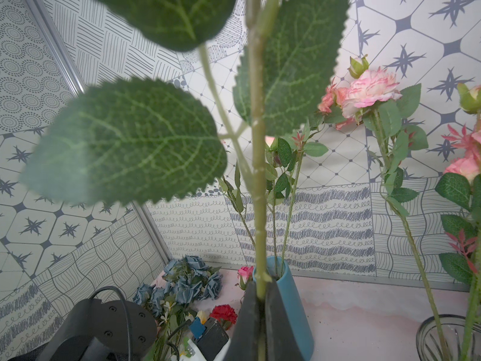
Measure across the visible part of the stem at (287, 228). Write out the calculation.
Real size ~ 22.6 cm
Opposite edges: (281, 272), (300, 150)
Size in the image = sqrt((300 - 281)**2 + (272 - 150)**2) = 123 px
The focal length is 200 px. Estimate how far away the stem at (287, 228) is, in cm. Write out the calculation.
Depth = focal length * real size / size in the image = 200 * 22.6 / 123 = 36.7 cm
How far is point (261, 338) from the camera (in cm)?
7.1
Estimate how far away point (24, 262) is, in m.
0.52
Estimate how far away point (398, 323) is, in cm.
44.4
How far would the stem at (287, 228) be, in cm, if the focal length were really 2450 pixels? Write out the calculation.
Depth = focal length * real size / size in the image = 2450 * 22.6 / 123 = 450.2 cm
